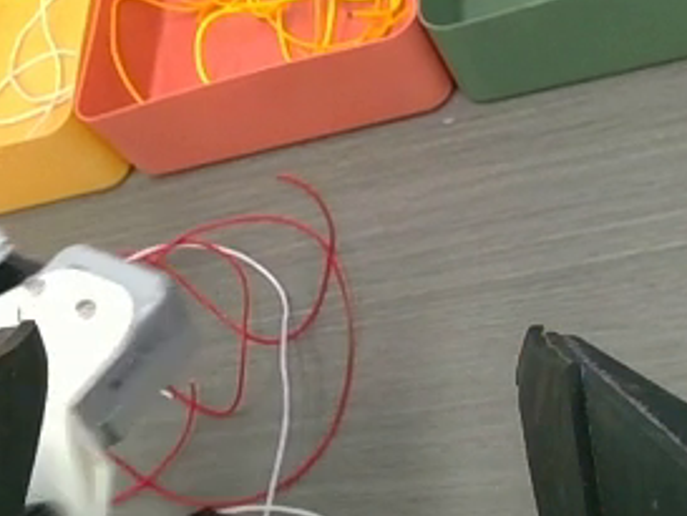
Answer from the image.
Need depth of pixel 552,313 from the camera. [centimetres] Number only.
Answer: 40.3
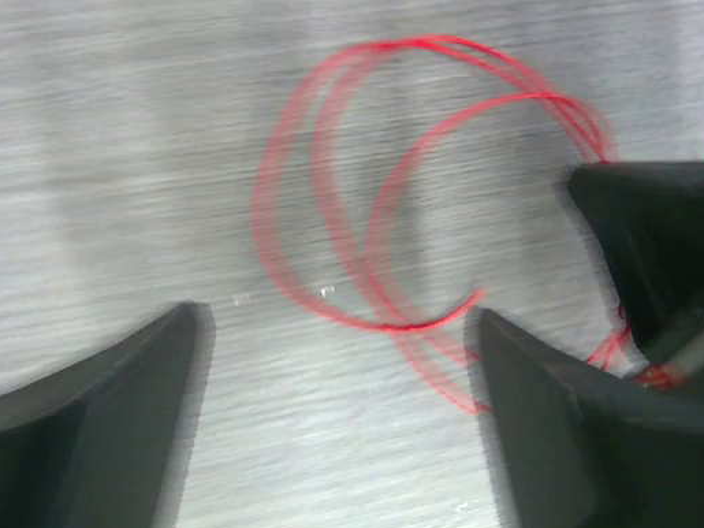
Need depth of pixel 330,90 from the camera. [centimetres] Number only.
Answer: 20.5
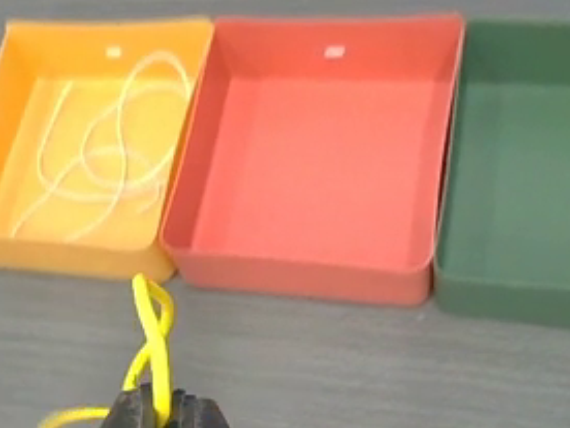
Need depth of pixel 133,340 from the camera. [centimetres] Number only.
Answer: 58.3
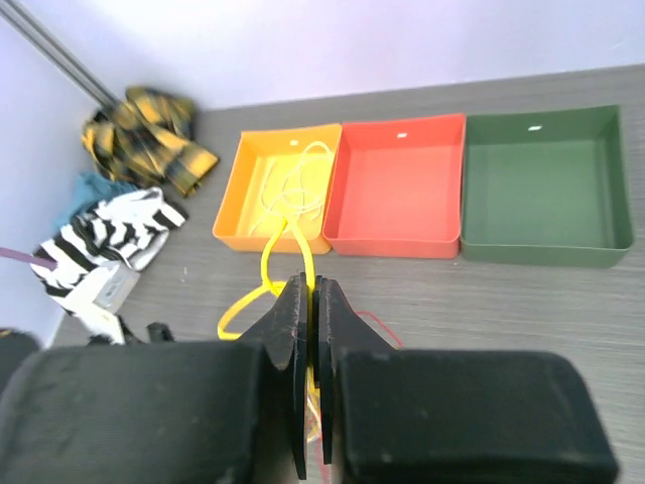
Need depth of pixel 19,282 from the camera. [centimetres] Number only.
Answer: 71.9
